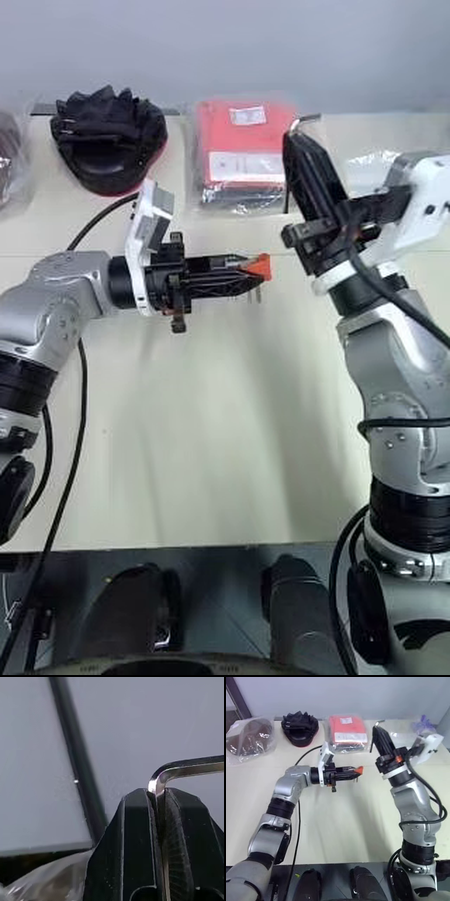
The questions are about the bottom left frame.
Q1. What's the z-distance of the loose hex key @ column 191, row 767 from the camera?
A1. 99 mm

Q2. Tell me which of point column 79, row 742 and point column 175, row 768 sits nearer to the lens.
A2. point column 175, row 768

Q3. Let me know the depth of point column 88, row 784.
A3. 972 mm

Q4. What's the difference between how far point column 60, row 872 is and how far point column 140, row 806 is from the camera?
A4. 571 mm

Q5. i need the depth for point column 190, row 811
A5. 76 mm

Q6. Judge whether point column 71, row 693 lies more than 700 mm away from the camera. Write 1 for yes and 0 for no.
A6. 1

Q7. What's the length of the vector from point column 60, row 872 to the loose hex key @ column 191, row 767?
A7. 593 mm

